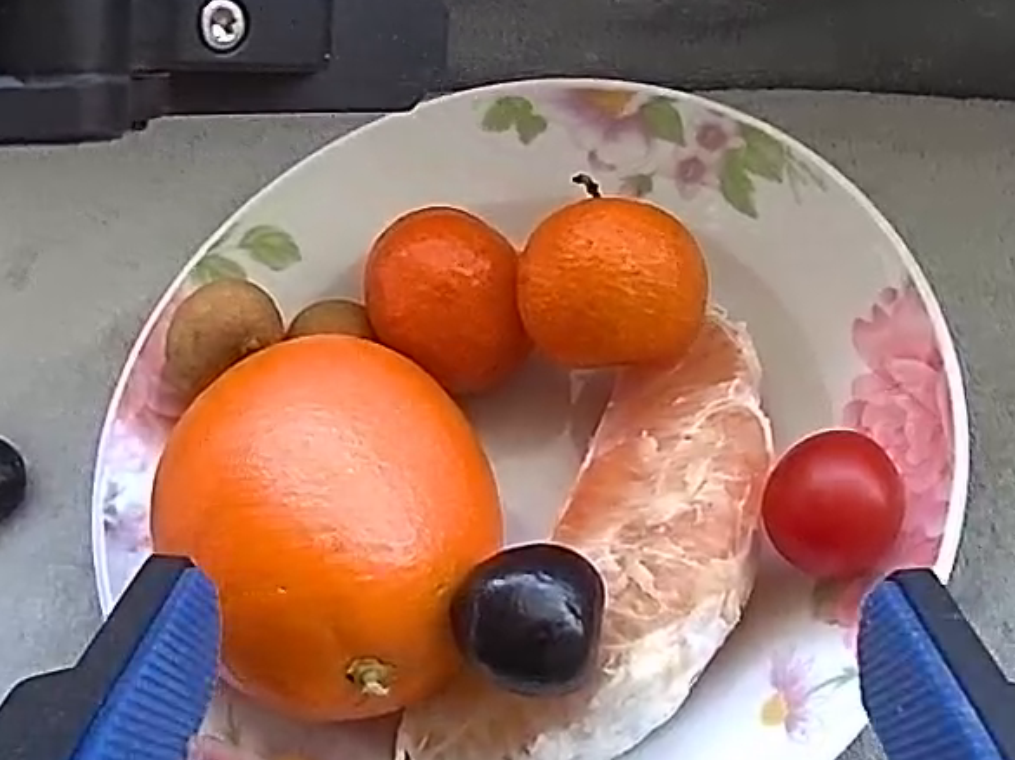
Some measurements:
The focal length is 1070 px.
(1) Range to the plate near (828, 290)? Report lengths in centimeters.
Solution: Approx. 21.8 cm
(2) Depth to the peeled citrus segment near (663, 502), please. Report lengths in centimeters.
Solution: Approx. 18.6 cm
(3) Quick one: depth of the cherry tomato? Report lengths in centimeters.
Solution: Approx. 17.6 cm
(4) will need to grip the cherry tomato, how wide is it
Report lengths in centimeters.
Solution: Approx. 2.5 cm
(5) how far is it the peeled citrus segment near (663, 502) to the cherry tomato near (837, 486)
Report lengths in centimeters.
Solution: Approx. 3.1 cm
